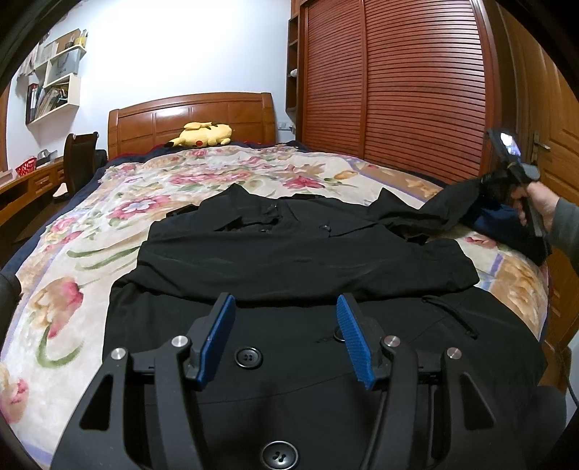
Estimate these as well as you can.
Of the spot at (x=148, y=342) and the spot at (x=275, y=55), the one in front from the camera's view is the spot at (x=148, y=342).
The actual distance between the spot at (x=121, y=131) and the spot at (x=309, y=135) is close to 1.5 m.
The distance between the lens and the spot at (x=309, y=135) is 1.6 m.
From the viewpoint of this photo, the spot at (x=401, y=201) is 0.5 m away.
